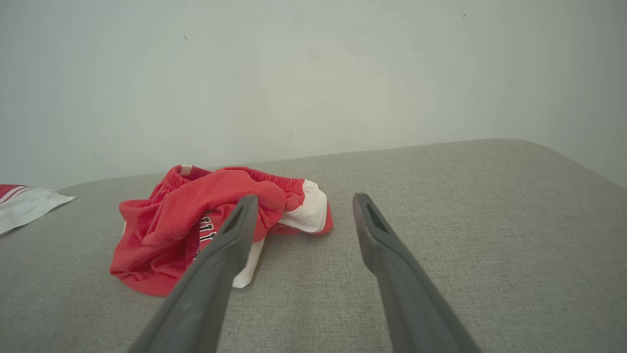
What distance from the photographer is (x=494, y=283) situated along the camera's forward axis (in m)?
0.19

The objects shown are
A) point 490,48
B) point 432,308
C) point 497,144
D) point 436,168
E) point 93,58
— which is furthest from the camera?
point 93,58

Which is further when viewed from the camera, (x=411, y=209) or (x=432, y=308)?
(x=411, y=209)

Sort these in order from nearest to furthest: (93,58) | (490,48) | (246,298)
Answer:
1. (246,298)
2. (490,48)
3. (93,58)

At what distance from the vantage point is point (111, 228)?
323 millimetres

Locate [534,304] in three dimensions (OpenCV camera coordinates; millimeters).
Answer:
(162, 80, 170)

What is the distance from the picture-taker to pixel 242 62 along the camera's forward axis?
53.7 cm

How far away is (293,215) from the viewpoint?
0.22 m

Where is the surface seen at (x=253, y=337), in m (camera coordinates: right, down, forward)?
(-0.045, 0.107, 0.180)

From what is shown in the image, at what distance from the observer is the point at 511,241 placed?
0.22 meters

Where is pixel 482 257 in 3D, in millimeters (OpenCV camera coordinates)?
(147, 55, 208)

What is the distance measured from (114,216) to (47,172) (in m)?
0.70

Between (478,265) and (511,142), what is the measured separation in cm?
32.1

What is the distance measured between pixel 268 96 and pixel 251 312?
500 mm

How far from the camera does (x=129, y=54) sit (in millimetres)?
550

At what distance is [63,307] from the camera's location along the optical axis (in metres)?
0.23

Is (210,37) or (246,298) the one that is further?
(210,37)

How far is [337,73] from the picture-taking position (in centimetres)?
53.0

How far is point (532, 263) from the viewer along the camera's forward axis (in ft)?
0.64

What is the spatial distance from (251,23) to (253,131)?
22.9 centimetres

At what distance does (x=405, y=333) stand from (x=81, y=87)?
0.89 metres

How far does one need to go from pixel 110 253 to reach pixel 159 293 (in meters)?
0.12
